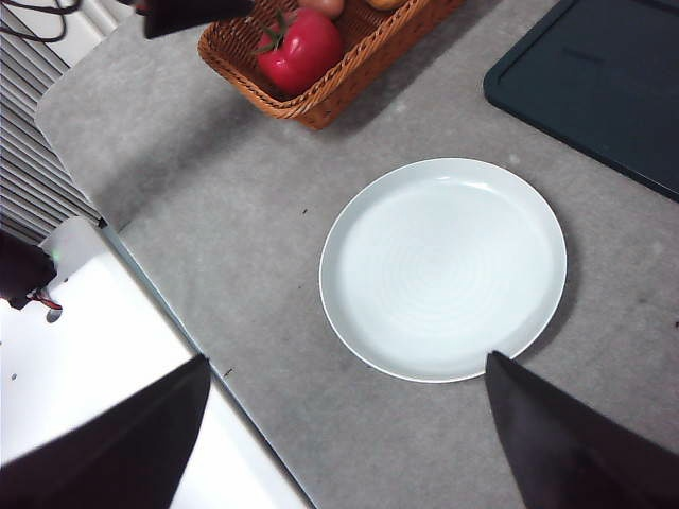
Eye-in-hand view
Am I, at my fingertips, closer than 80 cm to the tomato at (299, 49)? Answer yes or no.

Yes.

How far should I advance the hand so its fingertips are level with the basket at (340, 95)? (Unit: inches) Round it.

15 in.

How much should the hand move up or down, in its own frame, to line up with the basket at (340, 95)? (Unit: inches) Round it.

Up by 2 in.

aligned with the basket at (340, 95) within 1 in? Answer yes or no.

No.

